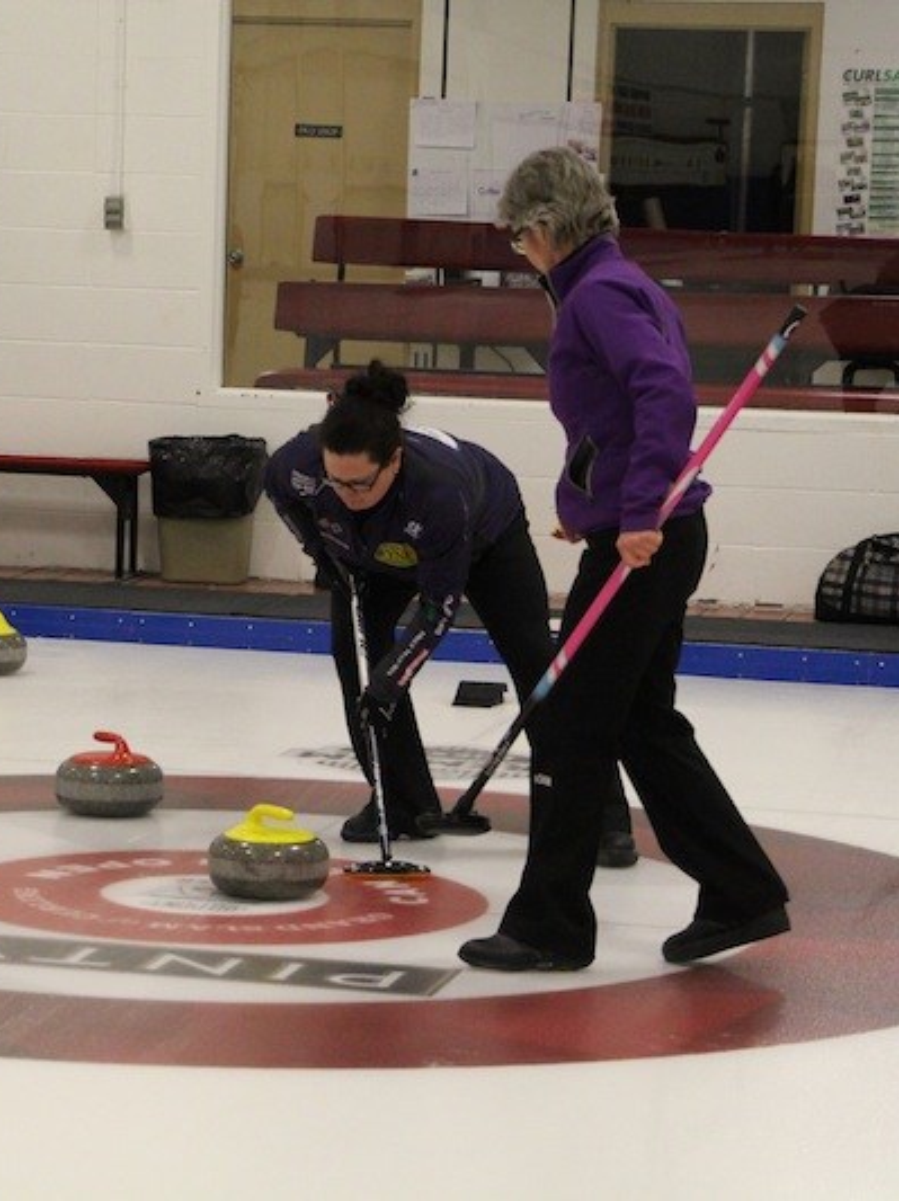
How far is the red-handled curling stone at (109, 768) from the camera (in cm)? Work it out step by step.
Edge pixels: (53, 776), (164, 776)
Actual size ≈ 23.9 cm
Size in the image = 164 - 53 = 111 px
Focal length ≈ 5010 px
Depth = focal length · actual size / size in the image = 5010 · 23.9 / 111 = 1078.7 cm
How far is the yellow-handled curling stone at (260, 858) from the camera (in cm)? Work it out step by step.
Edge pixels: (207, 852), (329, 852)
Actual size ≈ 22.9 cm
Size in the image = 329 - 207 = 122 px
Depth = focal length · actual size / size in the image = 5010 · 22.9 / 122 = 940.4 cm
